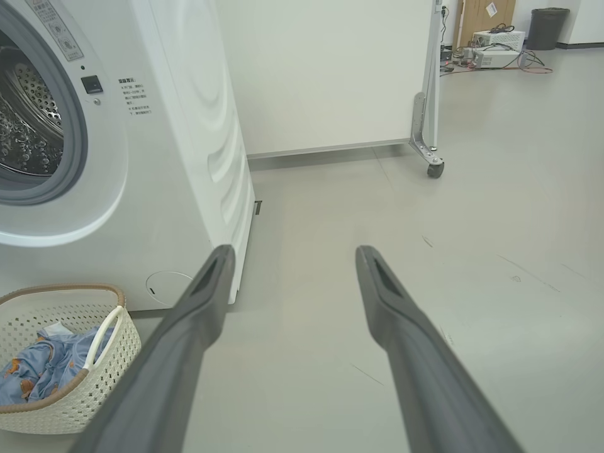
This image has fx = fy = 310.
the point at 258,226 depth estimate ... 90.9 centimeters
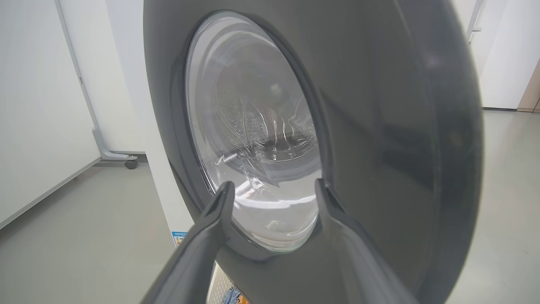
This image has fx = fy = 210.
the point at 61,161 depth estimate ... 90.1 centimeters
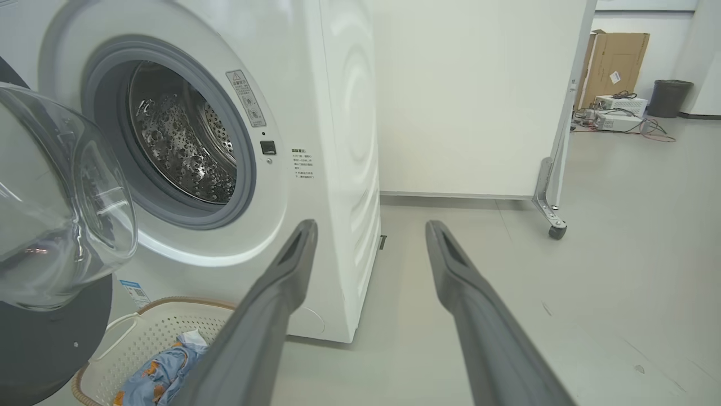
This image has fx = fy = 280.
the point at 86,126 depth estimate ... 38.4 centimeters
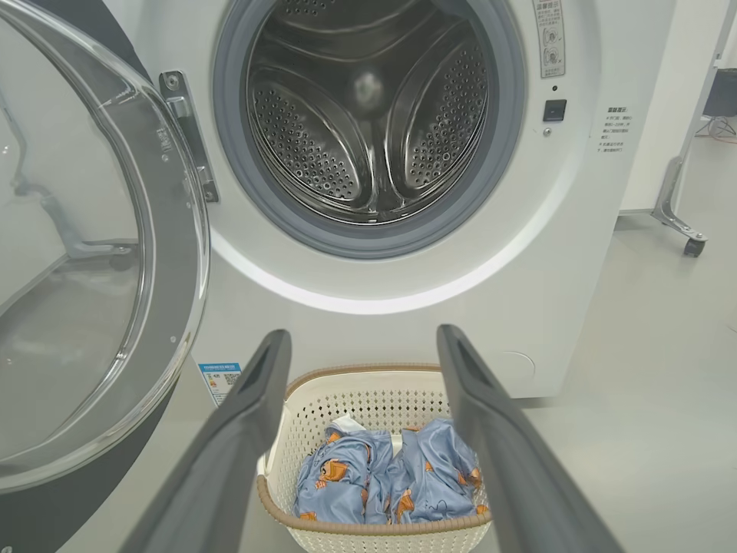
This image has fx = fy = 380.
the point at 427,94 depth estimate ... 70.7 centimeters
